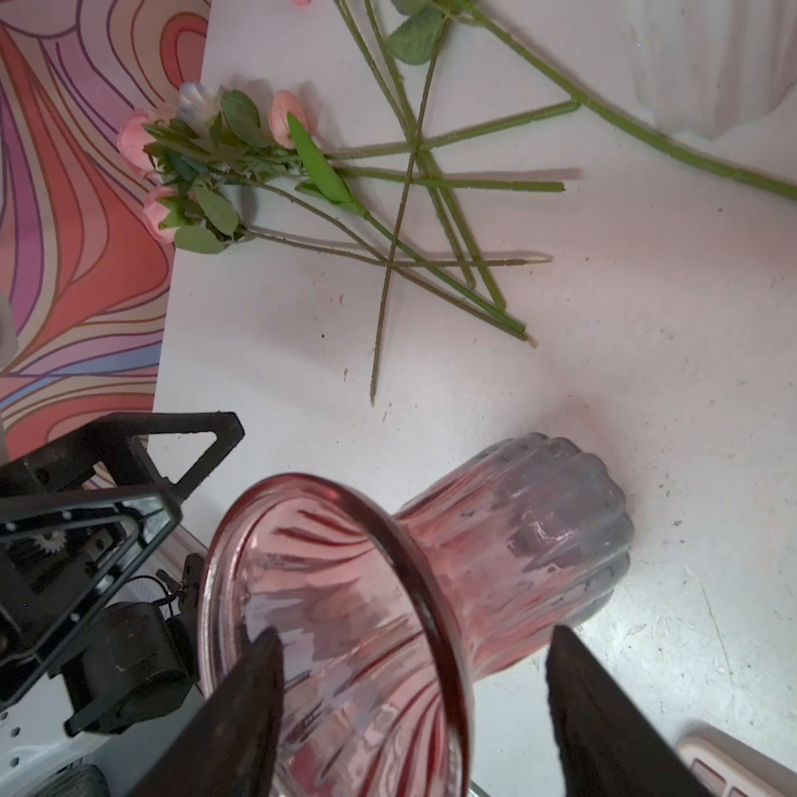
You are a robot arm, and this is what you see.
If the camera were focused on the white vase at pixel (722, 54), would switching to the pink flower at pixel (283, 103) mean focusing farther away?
yes

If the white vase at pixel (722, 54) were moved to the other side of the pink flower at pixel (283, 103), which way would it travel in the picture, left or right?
left

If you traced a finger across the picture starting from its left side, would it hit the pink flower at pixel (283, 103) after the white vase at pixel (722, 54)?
no

